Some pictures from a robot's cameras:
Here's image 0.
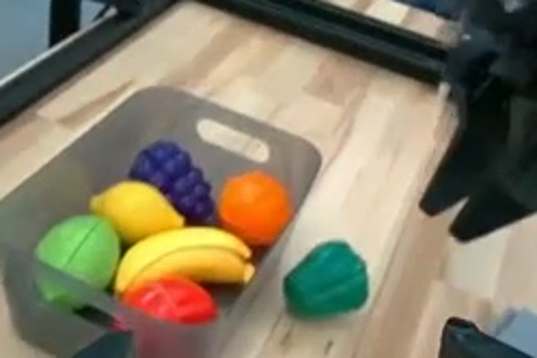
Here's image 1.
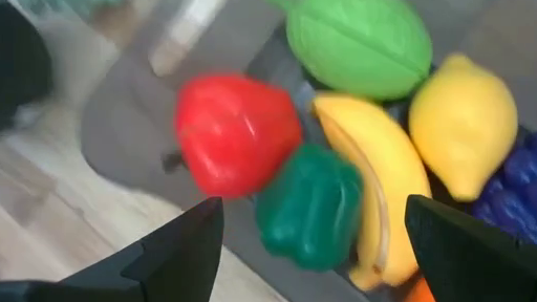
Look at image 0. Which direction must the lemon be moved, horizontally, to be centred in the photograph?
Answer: right
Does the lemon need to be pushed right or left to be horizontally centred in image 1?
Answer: left
